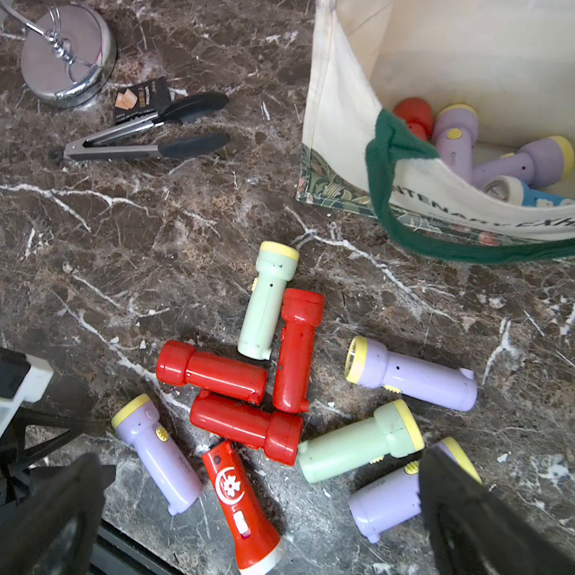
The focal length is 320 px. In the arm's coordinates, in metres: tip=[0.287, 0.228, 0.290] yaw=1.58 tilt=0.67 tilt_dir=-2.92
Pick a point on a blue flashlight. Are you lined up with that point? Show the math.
Blue flashlight: at (523, 194)
Where the gripper would land if lowered straight down: (300, 384)
Gap right in the image ≈ 0.212 m
Gap up in the image ≈ 0.167 m
Image right, in the arm's axes = (cos(yaw), sin(yaw)) = (cos(1.58), sin(1.58)) = (-0.009, 1.000)
Image up, in the arm's axes = (-sin(yaw), cos(yaw)) = (-1.000, -0.009)
Move = gap right × image right + gap up × image up = 0.212 × (-0.009, 1.000) + 0.167 × (-1.000, -0.009) = (-0.169, 0.210) m
Goal = tip + move = (0.287, 0.228) + (-0.169, 0.210) = (0.118, 0.438) m
Distance to move = √((-0.169)² + 0.210²) = 0.270 m
Lined up (within 0.02 m)? 0.270 ≥ 0.02, so no
